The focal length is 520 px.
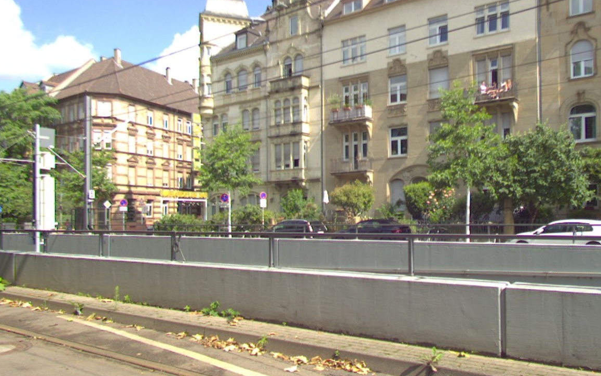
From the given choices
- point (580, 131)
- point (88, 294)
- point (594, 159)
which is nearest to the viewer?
point (88, 294)

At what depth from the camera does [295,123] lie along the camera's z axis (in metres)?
40.9

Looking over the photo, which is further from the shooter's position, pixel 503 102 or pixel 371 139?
pixel 371 139

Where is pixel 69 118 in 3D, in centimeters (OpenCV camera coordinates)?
(-2762, -807, 6468)

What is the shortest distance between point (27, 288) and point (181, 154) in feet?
206

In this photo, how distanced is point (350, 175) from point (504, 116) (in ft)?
36.9

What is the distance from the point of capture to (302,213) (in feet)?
111

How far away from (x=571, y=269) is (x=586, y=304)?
2.61 ft

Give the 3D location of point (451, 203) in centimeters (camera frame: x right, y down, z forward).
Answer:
(870, 89, 2910)

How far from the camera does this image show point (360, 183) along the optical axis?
37597 millimetres

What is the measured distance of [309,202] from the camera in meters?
40.5

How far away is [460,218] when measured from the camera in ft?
88.7

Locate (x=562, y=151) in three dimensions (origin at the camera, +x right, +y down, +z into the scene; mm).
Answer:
(12116, -1632, 23180)

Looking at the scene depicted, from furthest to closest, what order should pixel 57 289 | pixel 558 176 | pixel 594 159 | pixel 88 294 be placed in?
pixel 594 159 → pixel 558 176 → pixel 57 289 → pixel 88 294

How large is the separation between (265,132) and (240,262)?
26676 mm

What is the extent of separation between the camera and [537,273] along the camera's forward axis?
11705mm

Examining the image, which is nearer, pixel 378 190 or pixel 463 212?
pixel 463 212

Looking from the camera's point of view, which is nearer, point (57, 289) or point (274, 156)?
point (57, 289)

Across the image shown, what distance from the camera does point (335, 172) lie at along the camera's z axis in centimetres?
3899

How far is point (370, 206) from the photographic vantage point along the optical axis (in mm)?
32039

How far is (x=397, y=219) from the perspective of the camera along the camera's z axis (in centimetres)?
3510

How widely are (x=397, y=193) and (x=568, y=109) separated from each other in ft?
39.8

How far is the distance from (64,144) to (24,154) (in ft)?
14.5
